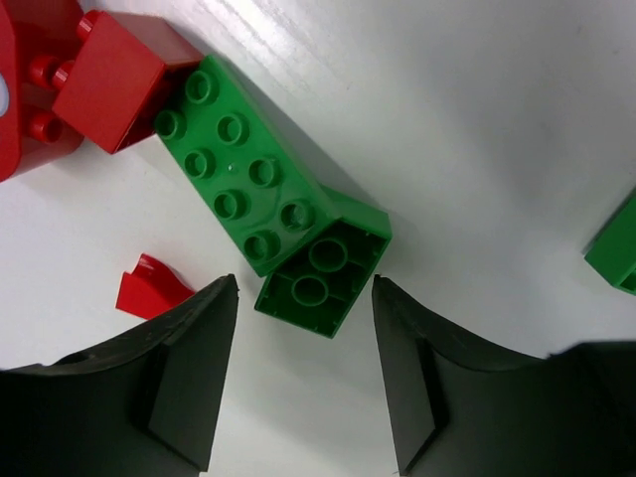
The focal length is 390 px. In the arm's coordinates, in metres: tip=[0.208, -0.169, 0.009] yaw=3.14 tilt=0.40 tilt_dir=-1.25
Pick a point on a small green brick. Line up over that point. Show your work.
Small green brick: pixel (610, 255)
Going straight down, the gripper lands at: (304, 287)
Error right in the image ≈ 0.105 m
Error up in the image ≈ 0.018 m
Image right, in the arm's axes = (cos(yaw), sin(yaw)) = (cos(3.14), sin(3.14)) = (-1.000, 0.002)
Image up, in the arm's axes = (-sin(yaw), cos(yaw)) = (-0.002, -1.000)
Move = error right * image right + error up * image up = 0.105 * (-1.000, 0.002) + 0.018 * (-0.002, -1.000) = (-0.105, -0.018) m
Goal = tip + move = (0.208, -0.169) + (-0.105, -0.018) = (0.103, -0.187) m
Length of the move = sqrt((-0.105)^2 + (-0.018)^2) = 0.107 m
Lined up to begin with (within 0.02 m)? 0.107 >= 0.02, so no
